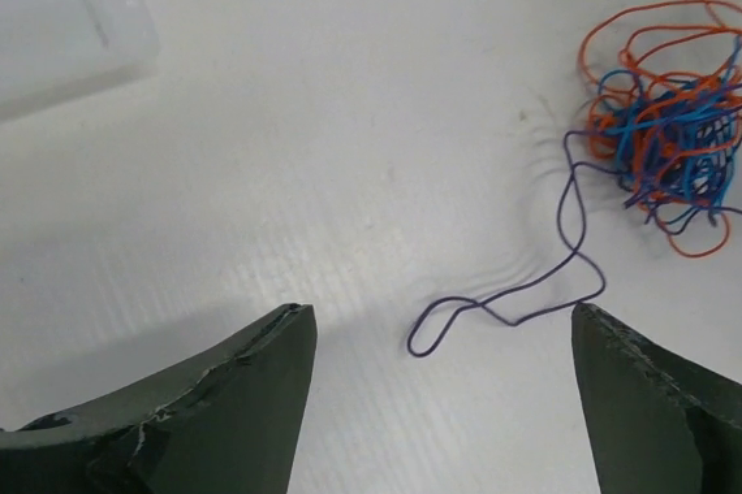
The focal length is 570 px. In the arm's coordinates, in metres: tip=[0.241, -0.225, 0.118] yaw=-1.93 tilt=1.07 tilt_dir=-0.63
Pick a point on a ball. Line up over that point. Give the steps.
Ball: pixel (669, 112)
Going straight down, the gripper lands at: (343, 318)
Offset right in the image: about 0.153 m
Offset up in the image: about 0.104 m
Image right, in the arm's axes = (cos(yaw), sin(yaw)) = (cos(-1.93), sin(-1.93)) = (-0.352, -0.936)
Image up, in the arm's axes = (-sin(yaw), cos(yaw)) = (0.936, -0.352)
Move = offset right * image right + offset up * image up = 0.153 * (-0.352, -0.936) + 0.104 * (0.936, -0.352) = (0.043, -0.180) m
Target = tip + move = (0.241, -0.225) + (0.043, -0.180) = (0.284, -0.405) m
Distance to move = sqrt(0.043^2 + (-0.180)^2) = 0.185 m
Lined up already (within 0.02 m)? 0.185 >= 0.02, so no
